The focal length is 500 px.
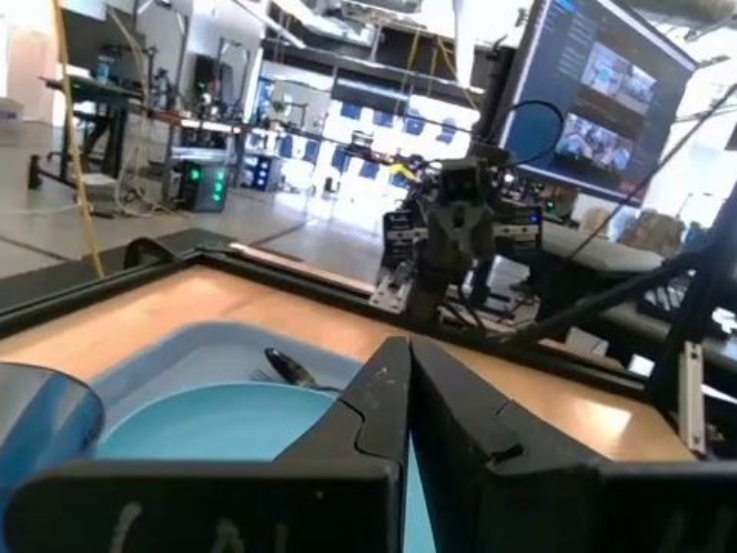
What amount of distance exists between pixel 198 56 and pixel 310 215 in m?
2.036

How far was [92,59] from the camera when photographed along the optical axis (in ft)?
12.902

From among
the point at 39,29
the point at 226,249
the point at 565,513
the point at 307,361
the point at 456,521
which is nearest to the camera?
the point at 565,513

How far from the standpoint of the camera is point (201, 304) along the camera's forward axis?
2.130 ft

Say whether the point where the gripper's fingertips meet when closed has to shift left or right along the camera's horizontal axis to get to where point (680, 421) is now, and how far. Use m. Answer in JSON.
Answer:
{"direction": "right", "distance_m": 0.409}

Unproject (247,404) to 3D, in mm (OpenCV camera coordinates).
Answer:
(-102, 108, 416)

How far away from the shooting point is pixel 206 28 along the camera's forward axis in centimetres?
522.9

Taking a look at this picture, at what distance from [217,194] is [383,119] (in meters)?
2.049

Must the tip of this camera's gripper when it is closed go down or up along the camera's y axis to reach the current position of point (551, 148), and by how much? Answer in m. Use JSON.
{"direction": "up", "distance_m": 0.319}

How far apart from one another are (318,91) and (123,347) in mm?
5643

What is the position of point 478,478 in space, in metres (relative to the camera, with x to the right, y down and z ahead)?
(0.013, 0.025, 0.061)

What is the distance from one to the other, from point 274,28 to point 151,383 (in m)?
6.078

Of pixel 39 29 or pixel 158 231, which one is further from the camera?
pixel 39 29

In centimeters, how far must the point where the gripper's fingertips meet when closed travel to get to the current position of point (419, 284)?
66.4

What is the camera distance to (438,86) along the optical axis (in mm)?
5574

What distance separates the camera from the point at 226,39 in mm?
5414

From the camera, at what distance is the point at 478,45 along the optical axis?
207.96 inches

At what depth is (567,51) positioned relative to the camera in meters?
1.082

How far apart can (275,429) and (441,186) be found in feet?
1.129

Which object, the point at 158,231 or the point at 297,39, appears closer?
the point at 158,231

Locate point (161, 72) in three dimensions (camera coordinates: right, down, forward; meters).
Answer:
(-1.904, -1.873, 4.528)

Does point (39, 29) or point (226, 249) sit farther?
point (39, 29)

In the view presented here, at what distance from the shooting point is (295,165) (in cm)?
589.8

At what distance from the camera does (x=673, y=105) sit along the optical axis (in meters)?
1.408

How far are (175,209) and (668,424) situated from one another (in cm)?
472.3

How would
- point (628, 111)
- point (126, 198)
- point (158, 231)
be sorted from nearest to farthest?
point (628, 111), point (158, 231), point (126, 198)

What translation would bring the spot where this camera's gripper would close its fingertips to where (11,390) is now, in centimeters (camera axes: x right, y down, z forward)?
(-17.3, 3.3, 11.4)
